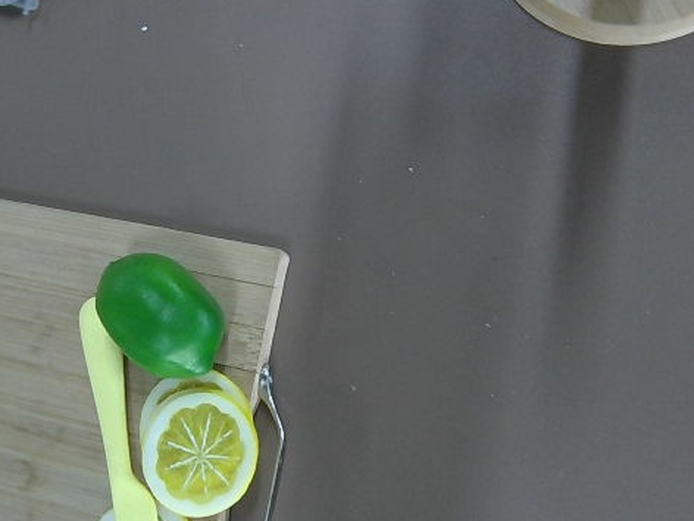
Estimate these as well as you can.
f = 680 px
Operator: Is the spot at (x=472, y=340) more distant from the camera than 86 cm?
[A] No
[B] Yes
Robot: A
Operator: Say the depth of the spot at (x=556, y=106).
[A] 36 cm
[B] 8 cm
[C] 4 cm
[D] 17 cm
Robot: A
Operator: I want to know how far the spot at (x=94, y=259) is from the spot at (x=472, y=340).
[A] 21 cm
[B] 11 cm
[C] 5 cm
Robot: A
